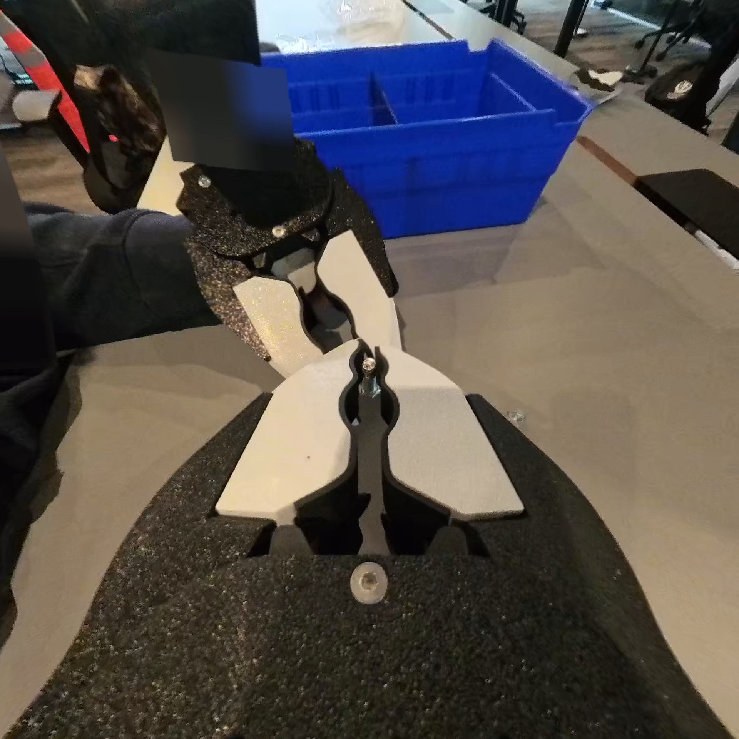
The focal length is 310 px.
Which one is farther, camera-wise: the spot at pixel (475,3) or the spot at pixel (486,505)?

The spot at pixel (475,3) lies farther out.

quick check: the spot at pixel (186,32) or the spot at pixel (85,99) closer to cam?

the spot at pixel (186,32)

Report the depth value at the spot at pixel (286,516).

2.4 inches or so.

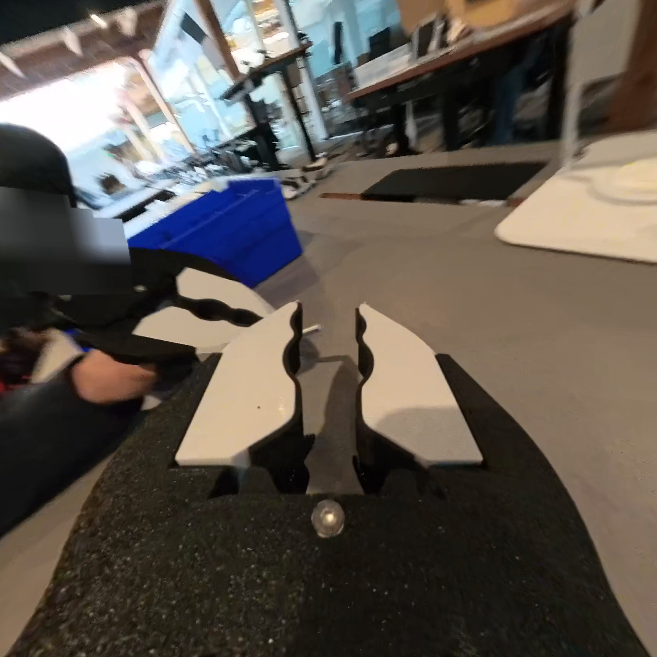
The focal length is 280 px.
Which one is farther, camera-wise: the spot at pixel (269,128) or the spot at pixel (617,596)?

The spot at pixel (269,128) lies farther out.

quick check: the spot at pixel (479,344) or the spot at pixel (167,428) closer to cam?

the spot at pixel (167,428)

Report the depth value at the spot at pixel (514,53).

45.5 inches or so.

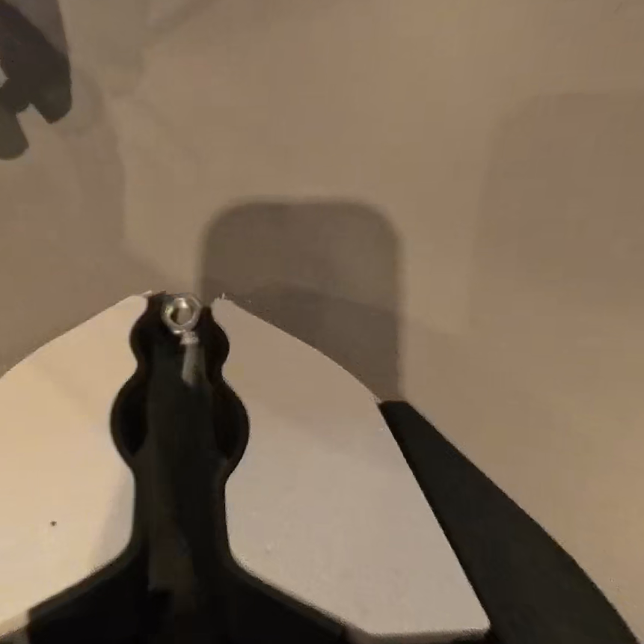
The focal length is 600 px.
Which one is farther, camera-wise: the spot at pixel (310,586) or the spot at pixel (214,60)?

The spot at pixel (214,60) lies farther out.

quick check: the spot at pixel (262,298) or the spot at pixel (349,600) closer to cam?

the spot at pixel (349,600)

Report the depth value at the spot at pixel (128,78).

6.4 inches or so.

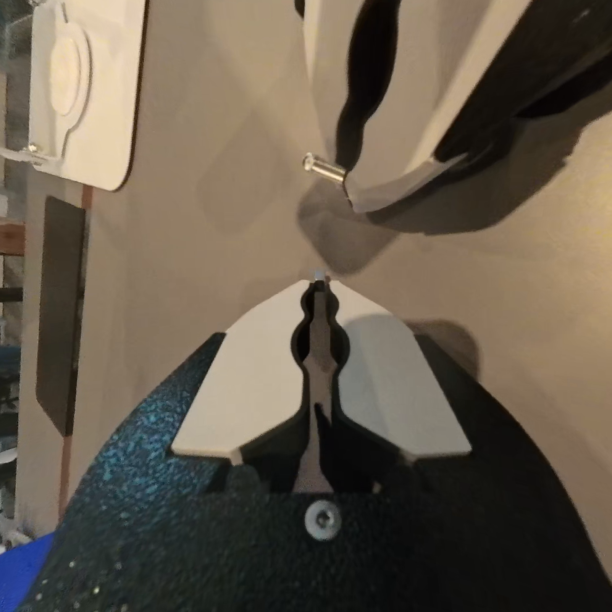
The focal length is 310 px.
Which one is farther, camera-wise: the spot at pixel (255,152) or the spot at pixel (371,470)?

The spot at pixel (255,152) lies farther out.

quick check: the spot at pixel (228,4) or the spot at pixel (333,75) closer to cam?

the spot at pixel (333,75)

Report the depth value at the spot at pixel (578,173).

3.6 inches or so.

